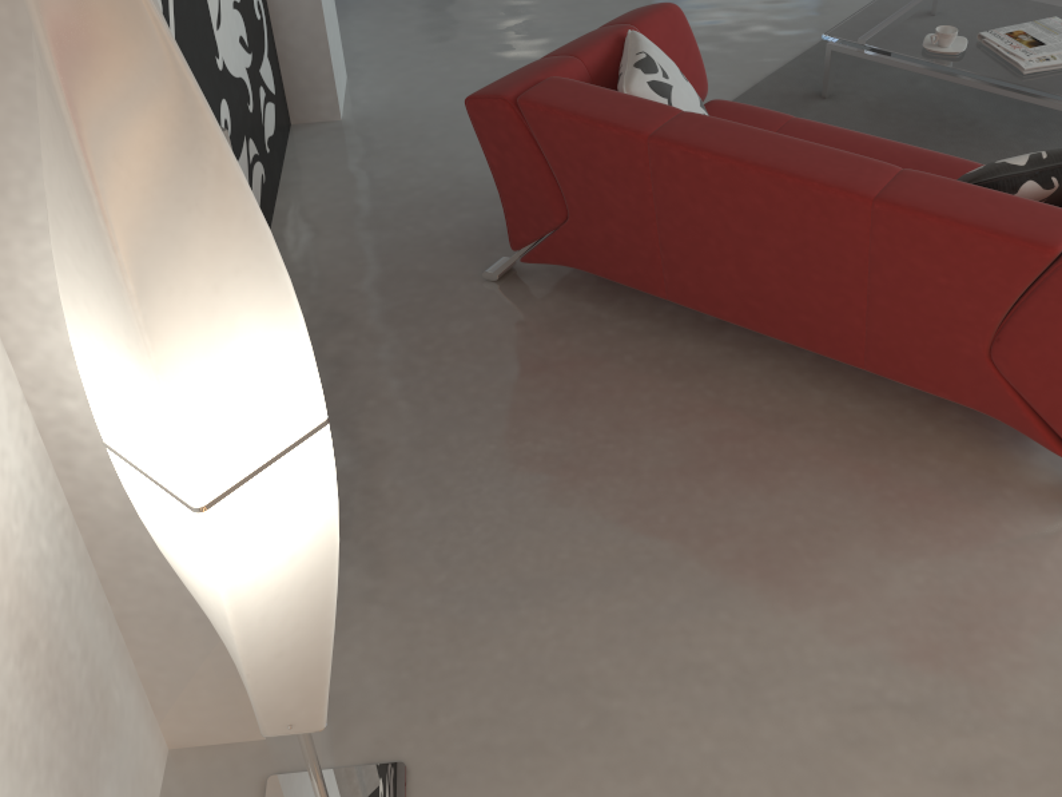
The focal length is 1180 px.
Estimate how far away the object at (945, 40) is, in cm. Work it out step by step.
Edges: (923, 40), (967, 40)
Real span ≈ 16.2 cm
Span in pixels = 967 − 923 = 44 px
Depth = focal length × real span ÷ span in pixels = 1180 × 16.2 ÷ 44 = 434.5 cm
